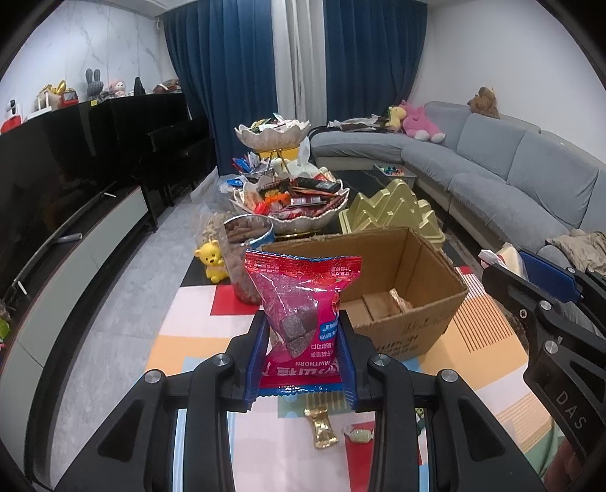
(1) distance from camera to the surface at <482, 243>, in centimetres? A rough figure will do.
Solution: ~93 centimetres
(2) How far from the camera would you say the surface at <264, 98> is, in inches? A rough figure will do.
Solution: ~80 inches
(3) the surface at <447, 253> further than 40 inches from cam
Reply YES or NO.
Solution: NO
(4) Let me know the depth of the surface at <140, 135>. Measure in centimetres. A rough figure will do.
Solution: ~114 centimetres
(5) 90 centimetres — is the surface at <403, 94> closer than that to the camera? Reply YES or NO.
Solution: NO
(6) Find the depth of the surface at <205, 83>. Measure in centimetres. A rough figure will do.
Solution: ~186 centimetres
